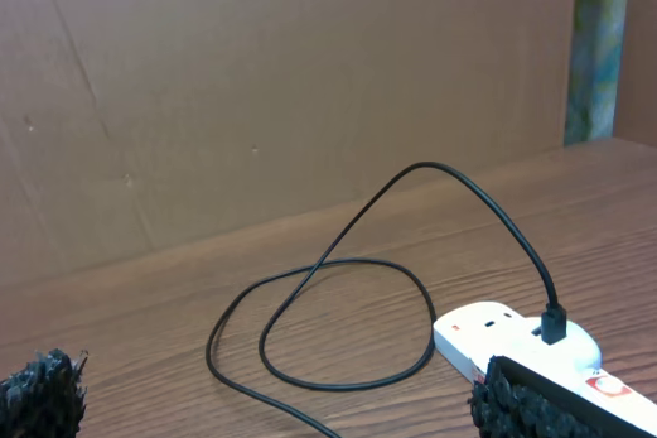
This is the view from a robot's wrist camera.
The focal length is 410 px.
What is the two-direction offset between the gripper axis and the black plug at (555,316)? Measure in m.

It's 0.157 m to the right and 0.076 m down in the gripper's frame.

